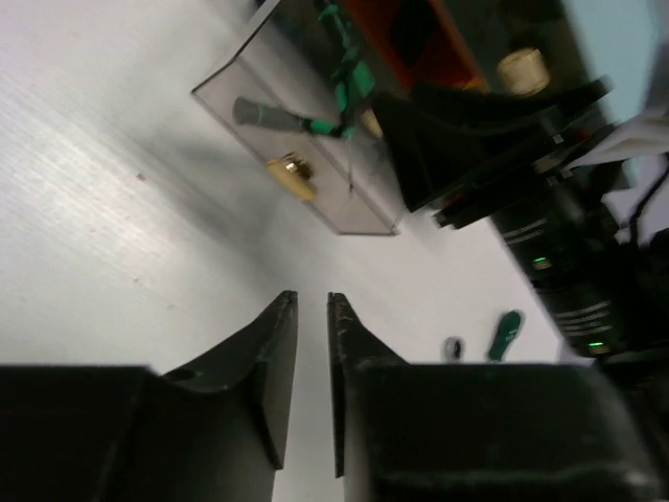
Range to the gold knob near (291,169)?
269 mm or so.
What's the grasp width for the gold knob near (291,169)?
Approximately 22 mm.
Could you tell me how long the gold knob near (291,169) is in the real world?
Roughly 34 mm at its longest.
